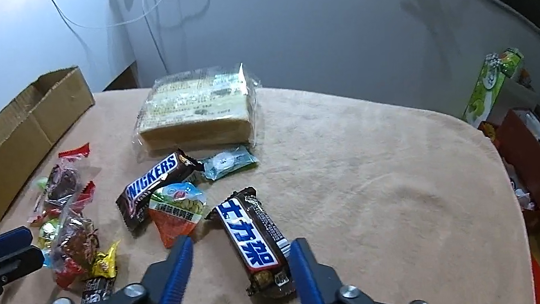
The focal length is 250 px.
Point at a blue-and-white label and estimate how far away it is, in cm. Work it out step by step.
Position in the image: (253, 248)
Edges: (235, 243), (257, 229)
Size in the image = √((257 − 235)² + (243 − 229)²) = 26 px
Physical size ≈ 1.6 cm
Distance from the camera = focal length × physical size ÷ size in the image = 250 × 1.6 ÷ 26 = 15.4 cm
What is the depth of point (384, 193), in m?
0.174
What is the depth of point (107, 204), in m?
0.201
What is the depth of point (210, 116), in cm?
20.9
